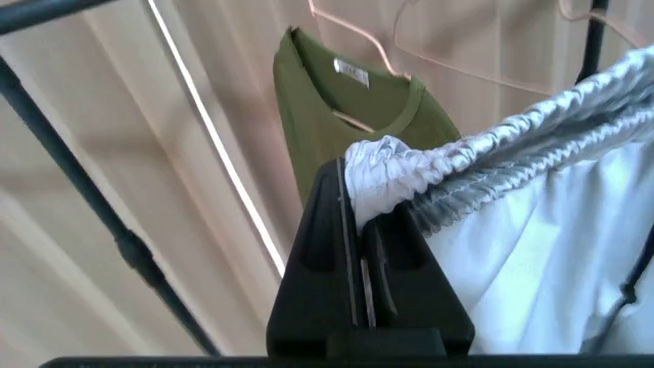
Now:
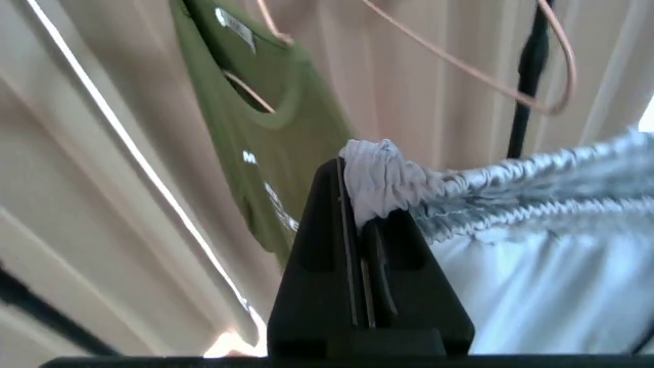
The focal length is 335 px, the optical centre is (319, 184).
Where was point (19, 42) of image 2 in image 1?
[167, 93]
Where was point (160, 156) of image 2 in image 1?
[254, 181]
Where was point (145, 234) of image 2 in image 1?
[230, 251]
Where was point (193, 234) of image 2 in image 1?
[271, 252]
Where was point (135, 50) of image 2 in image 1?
[245, 96]
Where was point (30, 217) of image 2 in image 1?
[148, 230]
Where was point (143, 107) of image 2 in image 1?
[246, 140]
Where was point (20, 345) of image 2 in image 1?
[119, 345]
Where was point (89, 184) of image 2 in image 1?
[192, 205]
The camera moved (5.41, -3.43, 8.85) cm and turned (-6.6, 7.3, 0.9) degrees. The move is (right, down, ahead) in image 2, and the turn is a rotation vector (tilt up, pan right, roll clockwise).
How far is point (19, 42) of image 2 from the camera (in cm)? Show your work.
Match in image 1: (167, 93)
Lens distortion: small
Without the rotation = (167, 93) rotated by (6.6, -7.3, -0.9) degrees = (102, 45)
Shift in x = 102 - 19 = 83 px
Pixels from centre = 102 - 319 = -217 px
Depth = (focal length * move right - pixels from centre * move ahead) / shift = (335 * 5.41 - (-217) * 8.85) / 83 = (1812.35 - (-1920.45)) / 83 = 3732.8 / 83 = 45.0 cm
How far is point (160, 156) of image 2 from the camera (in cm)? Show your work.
Match in image 1: (254, 181)
Lens distortion: small
Without the rotation = (254, 181) rotated by (6.6, -7.3, -0.9) degrees = (207, 143)
Shift in x = 207 - 160 = 47 px
Pixels from centre = 207 - 319 = -112 px
Depth = (focal length * move right - pixels from centre * move ahead) / shift = (335 * 5.41 - (-112) * 8.85) / 47 = (1812.35 - (-991.2)) / 47 = 2803.55 / 47 = 59.7 cm
